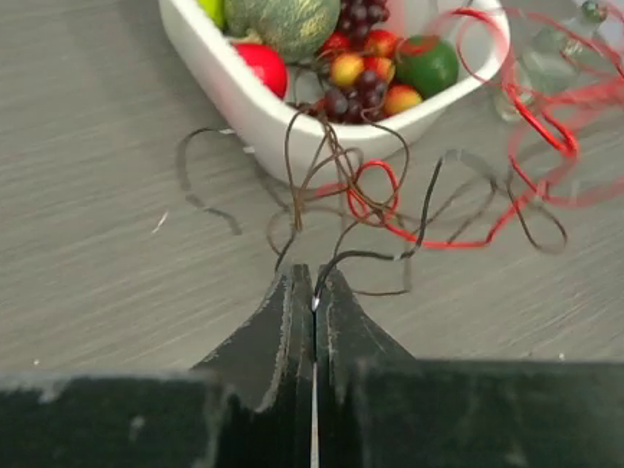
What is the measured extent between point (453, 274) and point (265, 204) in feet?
0.674

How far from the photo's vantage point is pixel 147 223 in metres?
0.537

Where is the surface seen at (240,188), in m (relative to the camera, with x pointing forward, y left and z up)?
(0.571, 0.072, 0.046)

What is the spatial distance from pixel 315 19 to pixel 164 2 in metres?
0.151

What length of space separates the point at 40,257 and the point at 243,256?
7.06 inches

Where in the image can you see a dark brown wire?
[352, 253]

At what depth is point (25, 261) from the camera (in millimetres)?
500

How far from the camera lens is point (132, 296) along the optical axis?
50.7cm

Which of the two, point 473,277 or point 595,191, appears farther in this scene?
point 595,191

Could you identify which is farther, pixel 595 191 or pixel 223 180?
pixel 595 191

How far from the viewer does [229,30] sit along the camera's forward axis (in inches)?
23.66

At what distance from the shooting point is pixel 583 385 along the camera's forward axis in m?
0.034

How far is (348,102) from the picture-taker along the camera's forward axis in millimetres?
544

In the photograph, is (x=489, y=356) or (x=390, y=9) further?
(x=390, y=9)

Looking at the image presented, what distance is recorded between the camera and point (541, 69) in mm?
599

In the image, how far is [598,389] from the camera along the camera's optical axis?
0.110ft

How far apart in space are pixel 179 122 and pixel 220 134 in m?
0.045

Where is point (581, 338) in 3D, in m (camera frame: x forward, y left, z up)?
(0.580, -0.279, -0.108)
